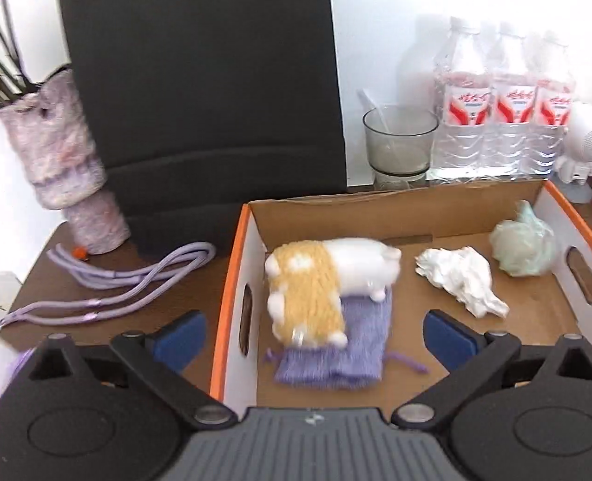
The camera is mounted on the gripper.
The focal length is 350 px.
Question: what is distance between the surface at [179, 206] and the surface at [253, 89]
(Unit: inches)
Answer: 6.0in

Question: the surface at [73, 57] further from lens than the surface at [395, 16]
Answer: No

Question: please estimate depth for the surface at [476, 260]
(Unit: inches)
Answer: 11.4in

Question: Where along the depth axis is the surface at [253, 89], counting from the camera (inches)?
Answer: 10.6in

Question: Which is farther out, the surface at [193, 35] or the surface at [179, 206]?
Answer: The surface at [179, 206]

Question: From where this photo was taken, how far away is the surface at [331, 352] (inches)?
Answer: 10.3in

